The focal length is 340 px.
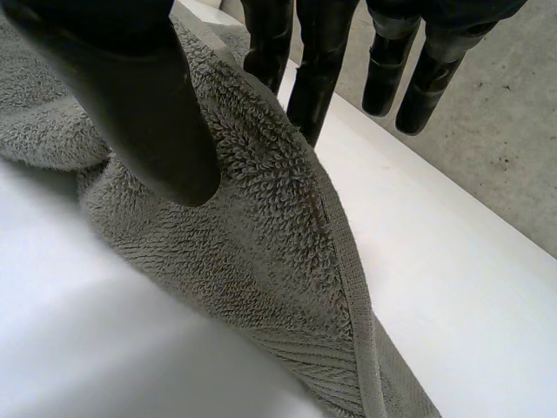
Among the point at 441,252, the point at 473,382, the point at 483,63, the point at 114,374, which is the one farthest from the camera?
the point at 483,63

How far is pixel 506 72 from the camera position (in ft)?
1.792

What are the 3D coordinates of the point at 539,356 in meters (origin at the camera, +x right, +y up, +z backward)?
(0.264, -0.151, -0.340)

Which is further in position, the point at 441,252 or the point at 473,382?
the point at 441,252

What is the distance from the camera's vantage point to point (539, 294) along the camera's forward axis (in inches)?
16.73

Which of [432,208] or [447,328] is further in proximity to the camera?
[432,208]

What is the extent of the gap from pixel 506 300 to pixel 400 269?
0.472ft

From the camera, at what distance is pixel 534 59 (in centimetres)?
52.2

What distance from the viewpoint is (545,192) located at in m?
0.537

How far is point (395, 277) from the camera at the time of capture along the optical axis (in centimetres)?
34.4

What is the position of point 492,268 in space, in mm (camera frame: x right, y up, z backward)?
(271, -78, -425)

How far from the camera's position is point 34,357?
0.623ft

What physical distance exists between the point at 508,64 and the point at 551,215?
0.250 meters

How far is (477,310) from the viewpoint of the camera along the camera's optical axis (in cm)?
35.4

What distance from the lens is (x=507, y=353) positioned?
1.068ft

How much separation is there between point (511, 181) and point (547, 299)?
21.4cm

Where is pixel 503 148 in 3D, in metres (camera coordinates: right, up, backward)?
(0.378, 0.096, -0.564)

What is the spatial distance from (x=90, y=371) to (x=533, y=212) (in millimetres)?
639

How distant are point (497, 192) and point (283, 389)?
0.534 m

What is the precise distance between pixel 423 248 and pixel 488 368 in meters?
0.135

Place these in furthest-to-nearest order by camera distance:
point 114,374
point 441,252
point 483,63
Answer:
point 483,63, point 441,252, point 114,374

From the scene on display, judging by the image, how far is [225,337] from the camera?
9.21 inches

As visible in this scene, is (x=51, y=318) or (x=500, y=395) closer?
(x=51, y=318)
